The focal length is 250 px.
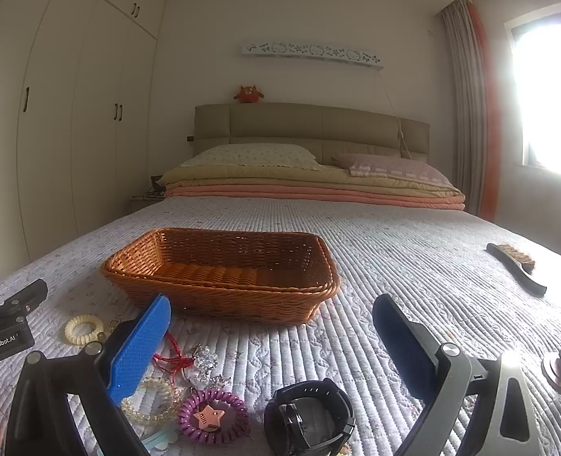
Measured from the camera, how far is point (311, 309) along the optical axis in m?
0.258

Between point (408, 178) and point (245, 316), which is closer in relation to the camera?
point (245, 316)

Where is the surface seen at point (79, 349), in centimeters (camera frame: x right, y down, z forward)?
(-21.8, 13.3, 17.9)

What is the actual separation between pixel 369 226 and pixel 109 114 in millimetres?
1754

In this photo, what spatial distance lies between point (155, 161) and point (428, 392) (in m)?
2.283

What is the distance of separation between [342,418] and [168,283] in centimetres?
20.4

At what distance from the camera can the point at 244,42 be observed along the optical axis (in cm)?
160.3

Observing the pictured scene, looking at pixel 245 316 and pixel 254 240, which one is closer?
pixel 245 316

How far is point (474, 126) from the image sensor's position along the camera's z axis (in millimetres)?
1493

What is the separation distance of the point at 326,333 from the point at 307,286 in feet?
0.281

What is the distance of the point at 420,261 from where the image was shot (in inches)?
18.66

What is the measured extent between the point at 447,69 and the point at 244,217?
2.466 m

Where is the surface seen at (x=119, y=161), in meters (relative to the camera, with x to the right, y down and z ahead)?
(-1.189, -0.500, 1.513)

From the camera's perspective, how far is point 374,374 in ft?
0.641

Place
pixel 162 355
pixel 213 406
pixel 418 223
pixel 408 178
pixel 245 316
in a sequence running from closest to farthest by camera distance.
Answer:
pixel 213 406 → pixel 162 355 → pixel 245 316 → pixel 418 223 → pixel 408 178

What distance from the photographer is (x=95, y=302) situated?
0.268 m

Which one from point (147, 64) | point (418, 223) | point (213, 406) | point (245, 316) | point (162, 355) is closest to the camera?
point (213, 406)

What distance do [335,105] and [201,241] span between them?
1803mm

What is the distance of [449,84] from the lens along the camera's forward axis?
167.4 centimetres

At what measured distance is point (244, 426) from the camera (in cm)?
13.6

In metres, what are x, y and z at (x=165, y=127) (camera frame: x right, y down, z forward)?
(-0.981, -0.866, 1.851)

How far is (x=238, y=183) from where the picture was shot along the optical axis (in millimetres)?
1213

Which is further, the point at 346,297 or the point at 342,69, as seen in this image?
the point at 342,69
